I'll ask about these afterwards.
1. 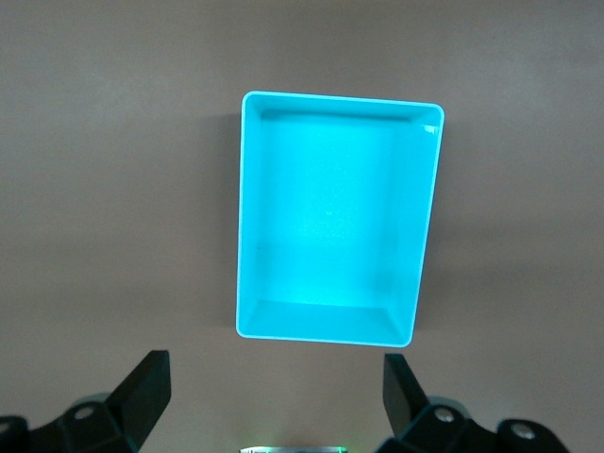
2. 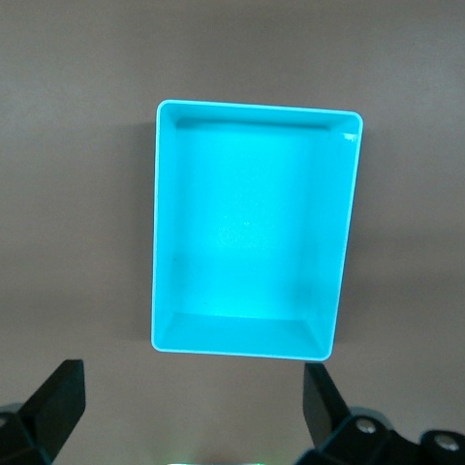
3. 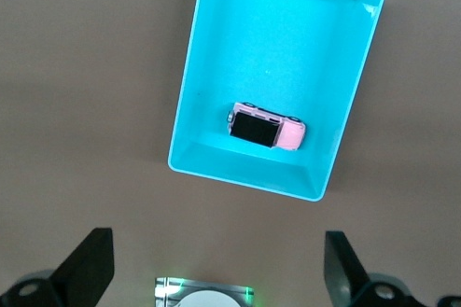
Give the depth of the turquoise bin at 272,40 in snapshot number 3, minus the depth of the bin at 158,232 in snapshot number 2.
114 mm

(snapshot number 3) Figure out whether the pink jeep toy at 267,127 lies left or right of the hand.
right

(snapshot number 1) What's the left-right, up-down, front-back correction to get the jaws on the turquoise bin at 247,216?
61 mm to the left, 37 mm up, 326 mm forward

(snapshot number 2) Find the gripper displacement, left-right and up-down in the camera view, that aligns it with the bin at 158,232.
65 mm to the left, 26 mm up

